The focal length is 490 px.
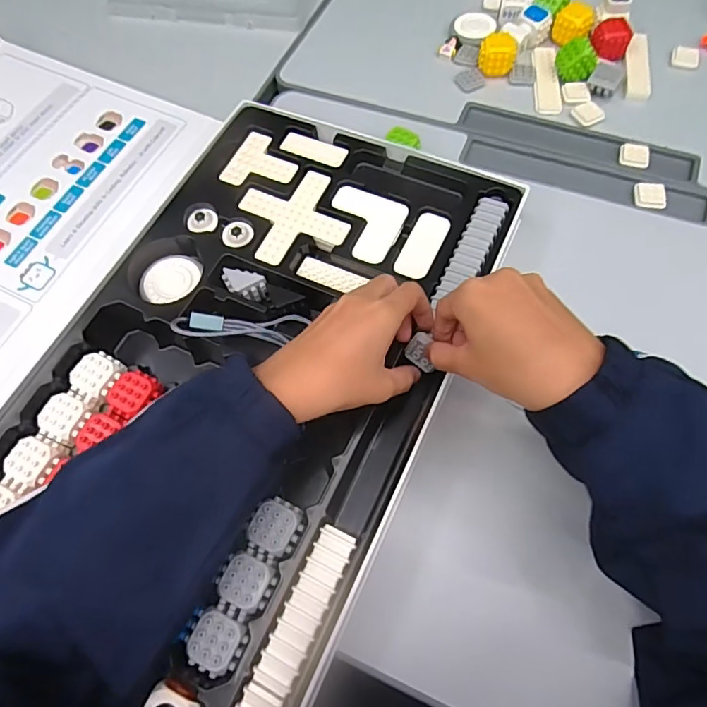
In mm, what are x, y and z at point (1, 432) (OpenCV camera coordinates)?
(-262, 59, 368)

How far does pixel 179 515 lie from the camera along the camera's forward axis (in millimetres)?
257

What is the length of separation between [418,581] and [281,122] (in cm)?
42.6

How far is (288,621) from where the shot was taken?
309mm

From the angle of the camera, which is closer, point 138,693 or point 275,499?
point 138,693

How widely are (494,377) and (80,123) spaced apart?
1.740ft

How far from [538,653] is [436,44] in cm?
62.9

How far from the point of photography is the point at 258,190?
1.481 ft

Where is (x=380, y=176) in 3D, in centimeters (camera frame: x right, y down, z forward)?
(2.5, -16.4, 45.7)

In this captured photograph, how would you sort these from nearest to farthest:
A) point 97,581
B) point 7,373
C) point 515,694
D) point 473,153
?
point 97,581 < point 515,694 < point 7,373 < point 473,153

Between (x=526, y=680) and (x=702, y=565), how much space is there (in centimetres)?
13.9

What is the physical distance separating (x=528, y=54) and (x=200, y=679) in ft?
2.22

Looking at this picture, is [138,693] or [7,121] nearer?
[138,693]

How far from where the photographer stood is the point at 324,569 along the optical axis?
32.1cm

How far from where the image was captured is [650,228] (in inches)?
18.84

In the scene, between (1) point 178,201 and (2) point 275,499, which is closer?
(2) point 275,499

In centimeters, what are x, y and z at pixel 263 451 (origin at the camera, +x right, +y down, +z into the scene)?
(-4.9, 5.4, 27.1)

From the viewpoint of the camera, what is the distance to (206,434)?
0.26 metres

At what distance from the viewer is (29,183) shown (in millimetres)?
509

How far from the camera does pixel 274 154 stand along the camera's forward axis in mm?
470

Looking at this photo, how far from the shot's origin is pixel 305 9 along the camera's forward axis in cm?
63.5

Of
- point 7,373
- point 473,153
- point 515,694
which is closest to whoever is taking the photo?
point 515,694

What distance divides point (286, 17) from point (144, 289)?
16.96 inches
